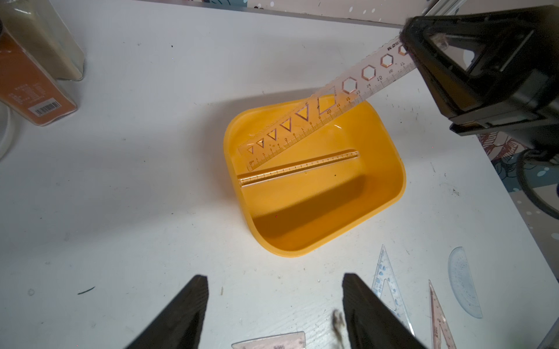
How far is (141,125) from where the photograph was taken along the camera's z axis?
25.1 centimetres

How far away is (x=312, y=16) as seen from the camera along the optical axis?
1.510 feet

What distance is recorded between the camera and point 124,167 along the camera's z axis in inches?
9.11

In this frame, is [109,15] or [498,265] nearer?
[109,15]

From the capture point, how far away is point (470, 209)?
0.410m

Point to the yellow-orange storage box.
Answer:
(318, 233)

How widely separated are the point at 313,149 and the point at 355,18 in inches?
16.77

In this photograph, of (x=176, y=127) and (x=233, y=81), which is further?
(x=233, y=81)

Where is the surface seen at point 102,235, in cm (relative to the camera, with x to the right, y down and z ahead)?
(-18.3, 6.4, 20.5)

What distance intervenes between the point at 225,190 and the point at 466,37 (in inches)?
10.23

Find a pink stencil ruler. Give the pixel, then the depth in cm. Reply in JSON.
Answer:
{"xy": [318, 118], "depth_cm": 19.6}

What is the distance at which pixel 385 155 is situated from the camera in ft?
0.993

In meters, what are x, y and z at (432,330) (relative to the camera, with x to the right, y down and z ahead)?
(0.235, 0.225, 0.294)

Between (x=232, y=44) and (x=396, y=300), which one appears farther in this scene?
(x=232, y=44)

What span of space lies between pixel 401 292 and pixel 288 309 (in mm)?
185

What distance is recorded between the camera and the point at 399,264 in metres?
0.313

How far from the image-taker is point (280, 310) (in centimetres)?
23.7

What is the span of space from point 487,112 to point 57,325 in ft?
1.232

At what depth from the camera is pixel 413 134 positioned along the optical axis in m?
0.426
